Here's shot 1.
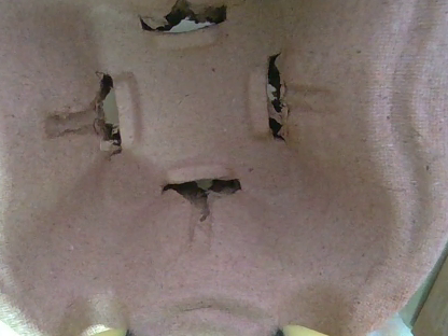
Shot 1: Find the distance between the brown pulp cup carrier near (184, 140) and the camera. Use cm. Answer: approximately 11.6 centimeters
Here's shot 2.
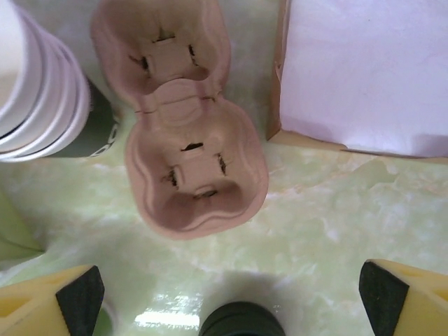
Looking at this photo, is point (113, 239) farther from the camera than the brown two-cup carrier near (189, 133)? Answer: yes
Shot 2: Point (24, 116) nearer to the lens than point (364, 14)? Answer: yes
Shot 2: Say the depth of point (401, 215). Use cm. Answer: approximately 28.4 centimeters
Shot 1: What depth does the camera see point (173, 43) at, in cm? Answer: approximately 11.1 centimeters
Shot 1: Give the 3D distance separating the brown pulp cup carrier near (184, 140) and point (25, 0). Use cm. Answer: approximately 5.1 centimeters
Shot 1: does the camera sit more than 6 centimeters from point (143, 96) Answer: yes
